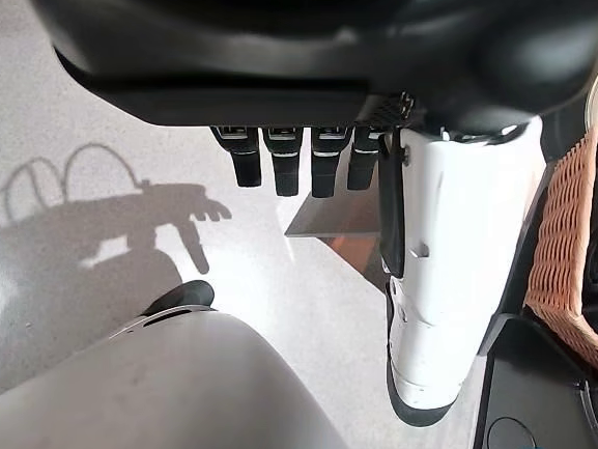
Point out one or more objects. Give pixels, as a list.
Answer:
- basket [565,244]

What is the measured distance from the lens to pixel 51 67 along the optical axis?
0.478 meters

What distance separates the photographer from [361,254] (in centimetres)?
60.5

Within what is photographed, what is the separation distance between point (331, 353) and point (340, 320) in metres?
0.054

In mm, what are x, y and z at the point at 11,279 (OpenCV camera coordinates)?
(-364, 69, 436)

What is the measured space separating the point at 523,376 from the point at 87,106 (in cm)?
82.0

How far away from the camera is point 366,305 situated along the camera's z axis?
594 mm

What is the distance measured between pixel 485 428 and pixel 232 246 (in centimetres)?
54.9

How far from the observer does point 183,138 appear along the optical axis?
531 mm

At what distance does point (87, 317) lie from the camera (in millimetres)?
458

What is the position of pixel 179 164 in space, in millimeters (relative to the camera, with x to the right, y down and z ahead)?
(-185, -94, 523)

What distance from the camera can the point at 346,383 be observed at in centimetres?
56.6

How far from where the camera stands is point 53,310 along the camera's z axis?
1.464 ft

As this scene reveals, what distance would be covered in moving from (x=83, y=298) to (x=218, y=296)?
17.5cm

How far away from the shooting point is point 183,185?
52.2 centimetres
